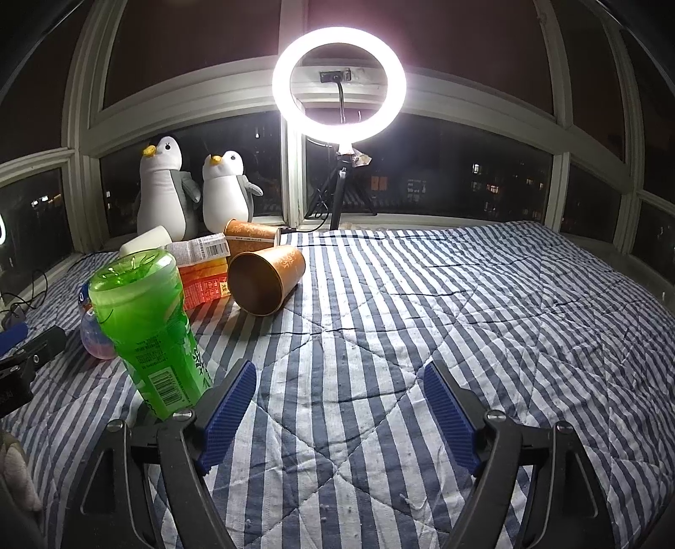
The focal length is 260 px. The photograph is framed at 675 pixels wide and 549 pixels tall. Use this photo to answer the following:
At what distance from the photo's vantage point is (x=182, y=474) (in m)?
0.045

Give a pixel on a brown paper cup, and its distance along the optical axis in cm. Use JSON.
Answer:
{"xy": [266, 279], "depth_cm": 32.2}

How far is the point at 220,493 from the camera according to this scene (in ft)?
0.382

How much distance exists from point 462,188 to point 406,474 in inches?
30.88

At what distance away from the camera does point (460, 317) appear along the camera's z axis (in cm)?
29.2

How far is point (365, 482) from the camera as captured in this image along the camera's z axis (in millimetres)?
133

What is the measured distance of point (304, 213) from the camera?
682 mm

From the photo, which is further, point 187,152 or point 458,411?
point 187,152

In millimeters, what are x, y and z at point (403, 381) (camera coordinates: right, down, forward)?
(55, 76, 211)

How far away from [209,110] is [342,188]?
0.413 m

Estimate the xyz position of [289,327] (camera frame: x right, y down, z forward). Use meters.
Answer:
(-0.054, 0.037, 0.280)

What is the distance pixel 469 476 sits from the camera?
0.127m

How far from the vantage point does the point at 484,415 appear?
0.236 ft

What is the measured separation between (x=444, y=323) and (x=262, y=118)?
649 mm

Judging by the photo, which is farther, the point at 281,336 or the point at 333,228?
the point at 333,228

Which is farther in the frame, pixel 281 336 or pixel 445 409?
pixel 281 336

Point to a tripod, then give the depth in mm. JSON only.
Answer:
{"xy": [337, 78], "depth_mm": 445}

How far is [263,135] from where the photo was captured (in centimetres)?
58.1

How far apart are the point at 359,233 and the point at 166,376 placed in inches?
18.61
